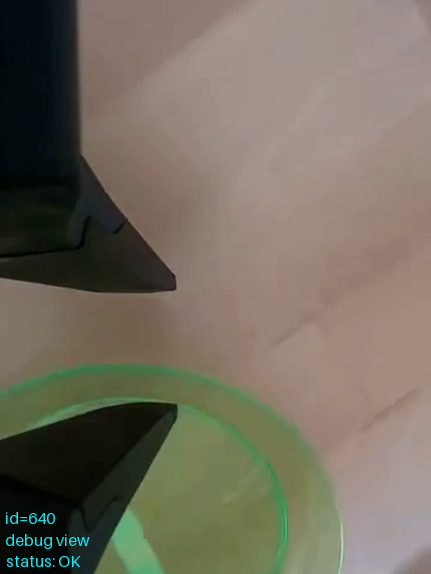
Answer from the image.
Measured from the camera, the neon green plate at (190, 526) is 14.5 cm away.
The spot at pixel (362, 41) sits 12.4 cm from the camera.
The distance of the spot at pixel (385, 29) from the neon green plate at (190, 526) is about 18.2 cm.
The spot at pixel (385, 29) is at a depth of 12.4 cm.
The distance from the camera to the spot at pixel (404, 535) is 15.9 cm.
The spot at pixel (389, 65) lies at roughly 12.6 cm from the camera.
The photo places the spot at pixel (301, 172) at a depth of 12.8 cm.
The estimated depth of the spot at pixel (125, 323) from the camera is 13.0 cm.
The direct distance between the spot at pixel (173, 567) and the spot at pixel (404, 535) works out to 9.8 cm.
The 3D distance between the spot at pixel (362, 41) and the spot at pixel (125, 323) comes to 11.5 cm.
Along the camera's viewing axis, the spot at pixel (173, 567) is 14.7 cm out.
